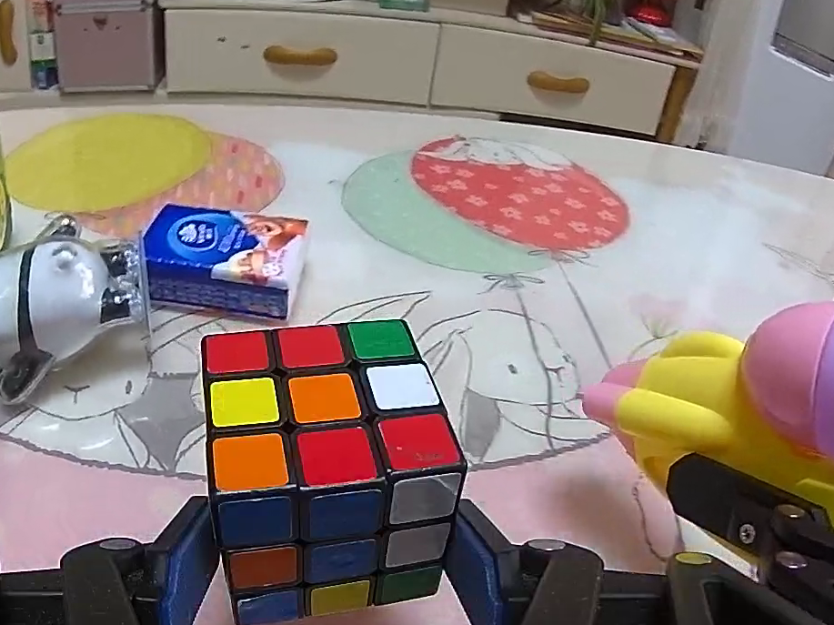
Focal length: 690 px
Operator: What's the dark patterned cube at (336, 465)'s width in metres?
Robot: 0.047
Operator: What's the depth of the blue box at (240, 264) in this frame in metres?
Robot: 0.292
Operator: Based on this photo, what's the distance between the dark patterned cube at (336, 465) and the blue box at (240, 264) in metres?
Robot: 0.182
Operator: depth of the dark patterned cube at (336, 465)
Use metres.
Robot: 0.126
